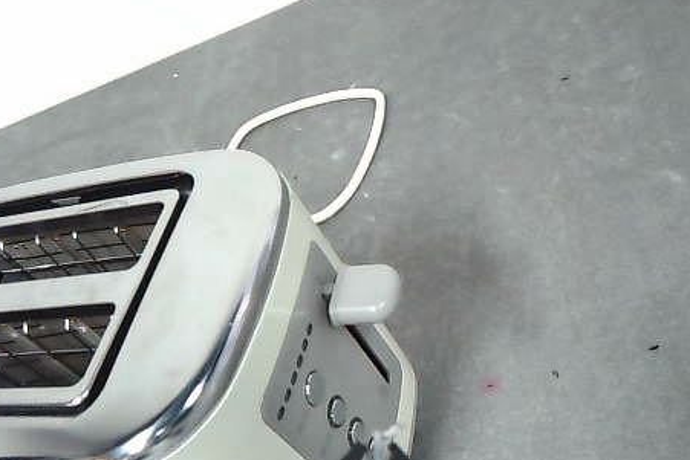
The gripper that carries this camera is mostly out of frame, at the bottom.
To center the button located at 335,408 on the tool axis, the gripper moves 2 cm to the left and 7 cm down.
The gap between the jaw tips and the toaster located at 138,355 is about 14 cm.
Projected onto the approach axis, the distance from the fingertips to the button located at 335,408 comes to 15 cm.
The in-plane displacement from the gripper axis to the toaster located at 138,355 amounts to 9 cm to the left and 3 cm down.
